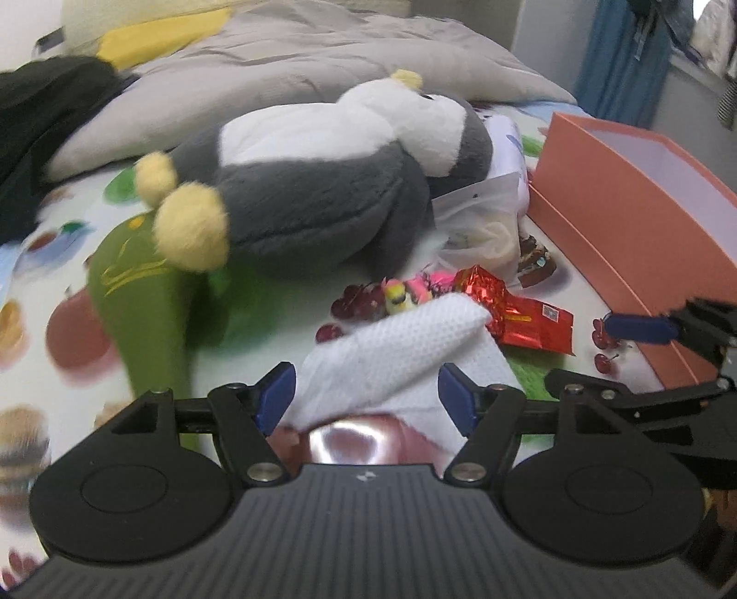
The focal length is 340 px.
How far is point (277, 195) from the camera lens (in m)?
0.174

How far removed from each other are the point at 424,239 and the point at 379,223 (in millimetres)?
86

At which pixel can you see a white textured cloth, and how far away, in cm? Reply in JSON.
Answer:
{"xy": [400, 349], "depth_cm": 19.2}

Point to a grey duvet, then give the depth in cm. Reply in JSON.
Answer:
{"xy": [300, 69], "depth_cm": 41.6}

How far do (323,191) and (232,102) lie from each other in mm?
306

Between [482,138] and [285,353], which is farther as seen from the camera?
[482,138]

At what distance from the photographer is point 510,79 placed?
0.580 m

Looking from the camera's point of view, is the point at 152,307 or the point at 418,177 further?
the point at 418,177

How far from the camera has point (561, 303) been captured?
0.263m

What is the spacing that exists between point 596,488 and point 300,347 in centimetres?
19.5

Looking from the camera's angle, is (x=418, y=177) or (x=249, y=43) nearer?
(x=418, y=177)

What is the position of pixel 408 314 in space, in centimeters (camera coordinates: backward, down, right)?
(-20.1, 1.5, 2.4)

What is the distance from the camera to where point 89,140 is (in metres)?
0.325

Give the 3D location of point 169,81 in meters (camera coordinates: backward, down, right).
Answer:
(-0.453, -0.367, -0.352)

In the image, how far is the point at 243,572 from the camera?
34 mm

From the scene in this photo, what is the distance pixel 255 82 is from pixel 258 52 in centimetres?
26.7

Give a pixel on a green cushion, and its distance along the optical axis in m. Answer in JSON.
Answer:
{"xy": [137, 295], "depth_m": 0.179}

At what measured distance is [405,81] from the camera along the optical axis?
0.264 m

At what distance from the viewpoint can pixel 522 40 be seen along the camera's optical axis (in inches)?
54.35

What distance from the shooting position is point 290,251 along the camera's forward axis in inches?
7.23
